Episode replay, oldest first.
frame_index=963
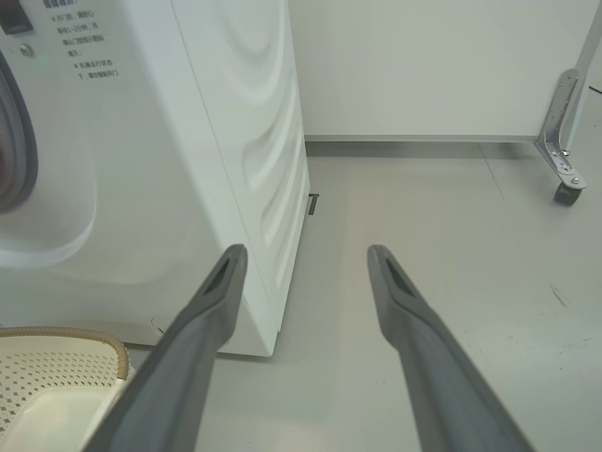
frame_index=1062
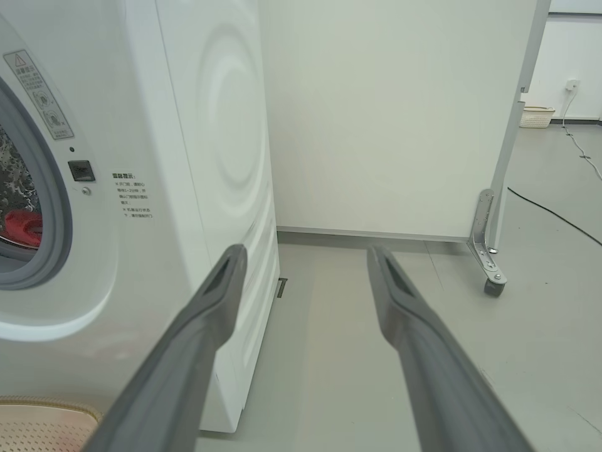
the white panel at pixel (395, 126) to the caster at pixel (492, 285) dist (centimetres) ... 45.9
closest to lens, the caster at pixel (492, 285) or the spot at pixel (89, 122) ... spot at pixel (89, 122)
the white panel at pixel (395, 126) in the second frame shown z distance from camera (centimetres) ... 75.2
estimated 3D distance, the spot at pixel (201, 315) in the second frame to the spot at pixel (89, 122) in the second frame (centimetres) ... 25.2
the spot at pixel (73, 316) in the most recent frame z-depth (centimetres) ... 38.1
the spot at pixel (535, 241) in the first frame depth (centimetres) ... 57.7
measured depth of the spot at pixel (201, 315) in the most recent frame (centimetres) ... 7.2
